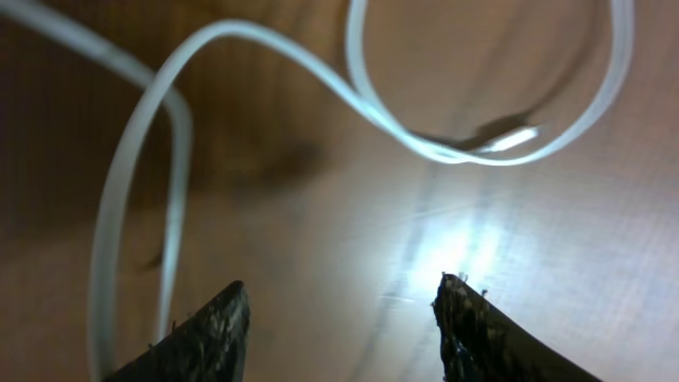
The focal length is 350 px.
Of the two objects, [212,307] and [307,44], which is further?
[307,44]

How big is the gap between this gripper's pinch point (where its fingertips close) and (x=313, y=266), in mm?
59

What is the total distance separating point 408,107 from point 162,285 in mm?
129

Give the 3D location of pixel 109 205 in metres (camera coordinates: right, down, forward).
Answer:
(-0.091, 0.006, 0.137)

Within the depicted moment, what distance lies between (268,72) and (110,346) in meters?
0.136

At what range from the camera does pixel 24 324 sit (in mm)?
144

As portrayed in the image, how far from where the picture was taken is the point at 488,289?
16.6cm

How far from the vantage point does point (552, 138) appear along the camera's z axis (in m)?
0.154

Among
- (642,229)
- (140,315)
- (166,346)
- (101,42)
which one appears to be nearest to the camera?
(166,346)

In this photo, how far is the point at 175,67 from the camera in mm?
129

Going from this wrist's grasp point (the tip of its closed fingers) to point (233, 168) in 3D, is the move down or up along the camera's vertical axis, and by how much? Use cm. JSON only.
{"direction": "up", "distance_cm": 4.3}

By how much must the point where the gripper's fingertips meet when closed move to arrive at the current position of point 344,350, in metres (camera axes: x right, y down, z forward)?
(0.004, 0.043, 0.070)

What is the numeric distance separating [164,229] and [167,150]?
3.3cm

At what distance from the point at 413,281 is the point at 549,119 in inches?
3.73

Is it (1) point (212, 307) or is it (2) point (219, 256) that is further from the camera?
(2) point (219, 256)

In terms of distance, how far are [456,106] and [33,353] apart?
21.0cm

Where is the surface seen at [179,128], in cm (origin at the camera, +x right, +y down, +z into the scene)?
(-6.1, -2.4, 13.4)

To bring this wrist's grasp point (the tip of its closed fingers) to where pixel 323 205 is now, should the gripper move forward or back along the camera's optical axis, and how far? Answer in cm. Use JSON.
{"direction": "forward", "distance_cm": 5.3}

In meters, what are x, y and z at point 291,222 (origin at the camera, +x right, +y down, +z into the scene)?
(-0.019, 0.014, 0.148)

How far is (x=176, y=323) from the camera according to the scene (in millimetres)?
152

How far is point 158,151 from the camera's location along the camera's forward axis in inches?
5.31

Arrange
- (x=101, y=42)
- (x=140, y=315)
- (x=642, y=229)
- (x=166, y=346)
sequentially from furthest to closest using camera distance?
1. (x=642, y=229)
2. (x=140, y=315)
3. (x=101, y=42)
4. (x=166, y=346)

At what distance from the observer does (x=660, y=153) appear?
162 millimetres

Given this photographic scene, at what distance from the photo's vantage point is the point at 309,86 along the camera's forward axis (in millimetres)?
136

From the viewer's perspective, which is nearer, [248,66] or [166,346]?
[166,346]

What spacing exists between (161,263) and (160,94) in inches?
2.72

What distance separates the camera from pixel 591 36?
146mm
